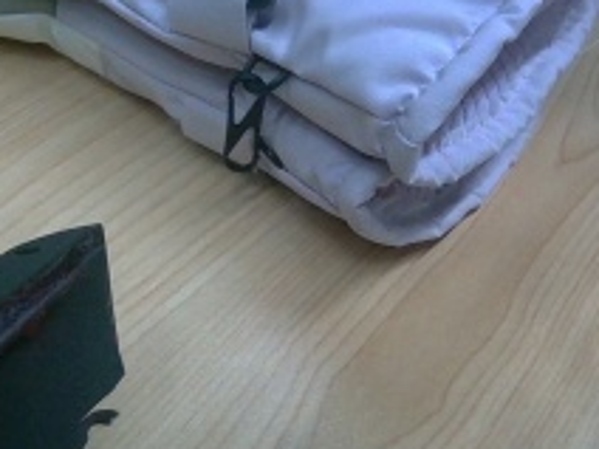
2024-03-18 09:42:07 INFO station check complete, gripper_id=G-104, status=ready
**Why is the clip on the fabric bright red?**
The clip isn't red; it's black or very dark.

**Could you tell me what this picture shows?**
It shows pale, padded fabric items stacked together with a dark clip at their edge, resting on a wood-grain surface, with part of a dark gripper at the lower left.

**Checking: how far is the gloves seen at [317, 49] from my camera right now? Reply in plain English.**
The gloves seen at [317, 49] appears at a camera distance of 14.4 centimetres.

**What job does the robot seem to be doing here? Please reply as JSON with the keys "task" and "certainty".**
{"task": "possibly approaching or handling the padded fabric items", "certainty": "low"}

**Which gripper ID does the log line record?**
G-104

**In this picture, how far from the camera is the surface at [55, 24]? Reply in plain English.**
Along the camera's viewing axis, the surface at [55, 24] is 21.6 centimetres out.

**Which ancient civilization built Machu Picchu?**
Machu Picchu was built by the Inca in the 15th century, so it isn't truly ancient.

